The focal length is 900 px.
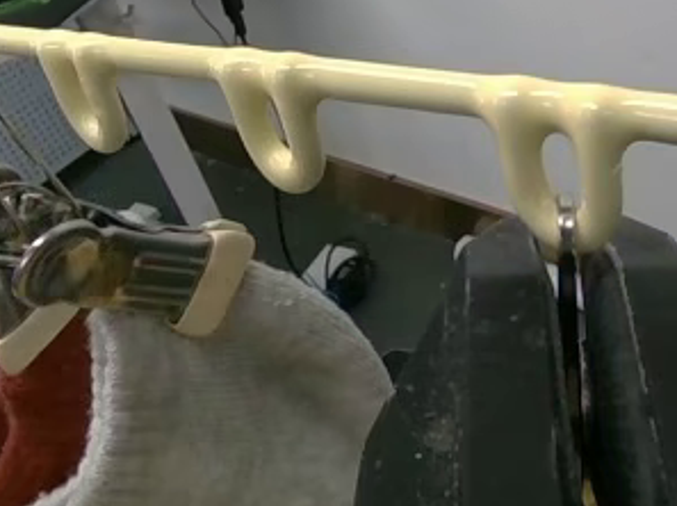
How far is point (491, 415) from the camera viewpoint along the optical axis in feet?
0.213

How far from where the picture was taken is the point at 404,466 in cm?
6.6

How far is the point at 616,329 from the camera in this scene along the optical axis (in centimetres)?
7.3

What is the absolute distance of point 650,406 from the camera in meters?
0.064

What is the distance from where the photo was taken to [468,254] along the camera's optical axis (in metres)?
0.084

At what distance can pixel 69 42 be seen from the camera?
122 millimetres

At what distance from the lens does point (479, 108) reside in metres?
0.089

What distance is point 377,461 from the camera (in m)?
0.068

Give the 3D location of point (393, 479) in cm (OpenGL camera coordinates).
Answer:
(0.4, -1.6, -6.6)

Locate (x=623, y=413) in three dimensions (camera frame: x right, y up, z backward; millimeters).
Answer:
(22, -12, -67)

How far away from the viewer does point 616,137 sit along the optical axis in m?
0.080
